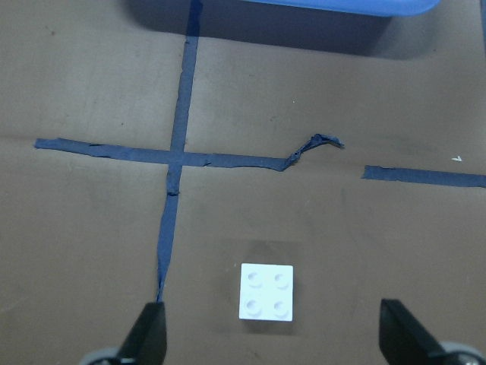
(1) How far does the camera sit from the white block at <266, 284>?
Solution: 0.214 m
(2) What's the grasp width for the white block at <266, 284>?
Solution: 0.031 m
